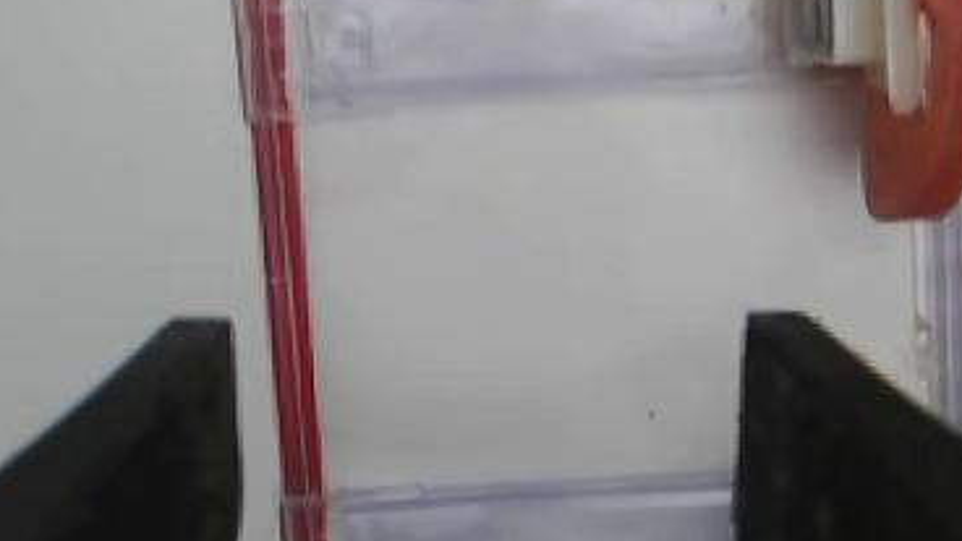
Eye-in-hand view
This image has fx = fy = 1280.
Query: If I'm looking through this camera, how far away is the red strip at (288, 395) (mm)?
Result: 332 millimeters
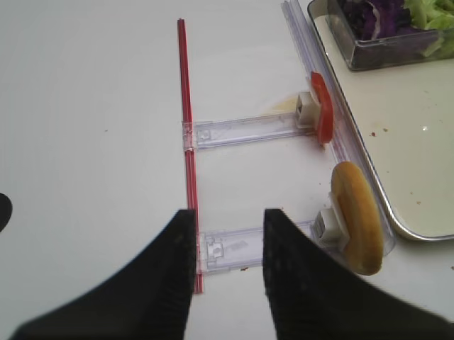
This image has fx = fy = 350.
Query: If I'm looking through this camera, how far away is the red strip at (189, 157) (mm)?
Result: 394 millimeters
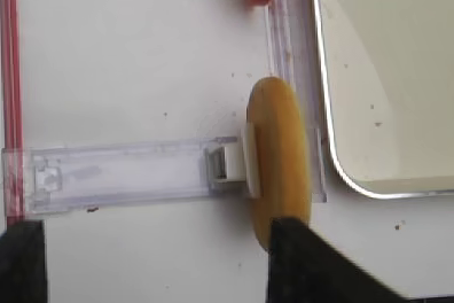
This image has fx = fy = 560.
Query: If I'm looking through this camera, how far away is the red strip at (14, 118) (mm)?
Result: 333 millimeters
